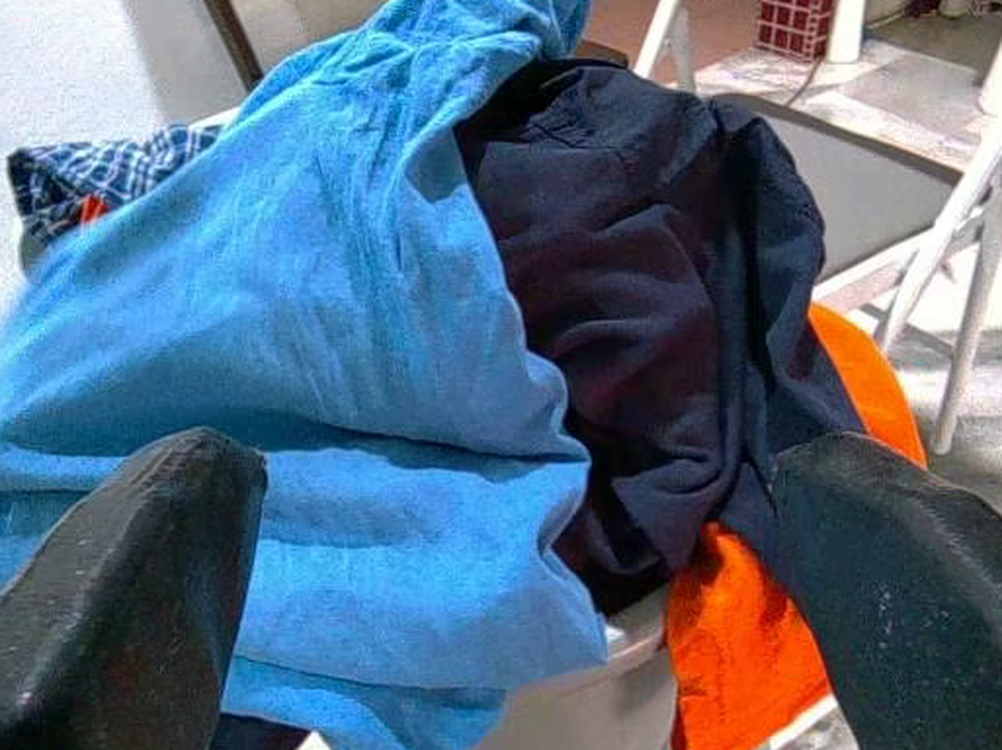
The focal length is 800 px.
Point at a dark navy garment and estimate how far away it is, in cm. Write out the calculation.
Position in the image: (655, 219)
Opposite edges: (612, 66), (722, 520)
Span in the image = sqrt((722 - 612)^2 + (520 - 66)^2) = 467 px
Actual span: about 14.4 cm
Distance = focal length * actual span / span in the image = 800 * 14.4 / 467 = 24.7 cm
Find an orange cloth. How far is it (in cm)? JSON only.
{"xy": [751, 670], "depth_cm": 23.1}
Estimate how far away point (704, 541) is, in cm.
22.7
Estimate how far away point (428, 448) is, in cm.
22.7
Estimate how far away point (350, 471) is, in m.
0.22
